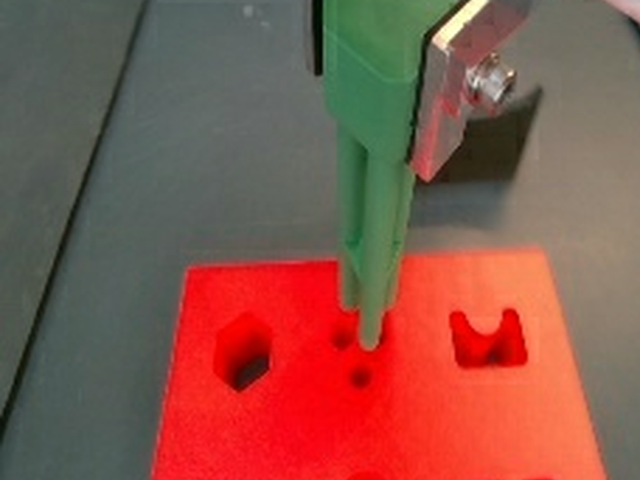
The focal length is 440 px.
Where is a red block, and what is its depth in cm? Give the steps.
Location: (282, 400)
Edge pixels: (167, 394), (582, 394)
Size in the image = 582 - 167 = 415 px
Actual size ≈ 22.6 cm
Depth = focal length × actual size / size in the image = 440 × 22.6 / 415 = 24.0 cm
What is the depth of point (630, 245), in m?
0.338
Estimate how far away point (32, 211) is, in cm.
32.0
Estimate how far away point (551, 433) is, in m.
0.228
